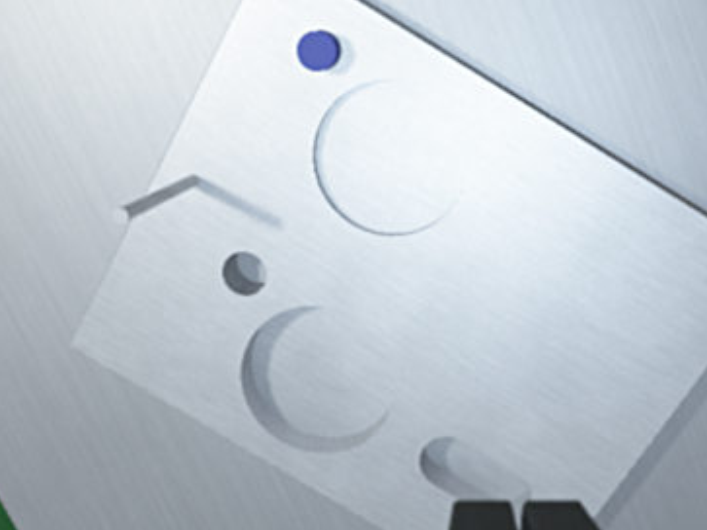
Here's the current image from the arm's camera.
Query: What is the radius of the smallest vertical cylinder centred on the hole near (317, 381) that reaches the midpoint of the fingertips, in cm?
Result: 10 centimetres
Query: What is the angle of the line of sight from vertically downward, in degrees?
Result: 18 degrees
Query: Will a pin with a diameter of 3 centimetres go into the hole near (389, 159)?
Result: yes
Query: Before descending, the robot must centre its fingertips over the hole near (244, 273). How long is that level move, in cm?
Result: 10 centimetres
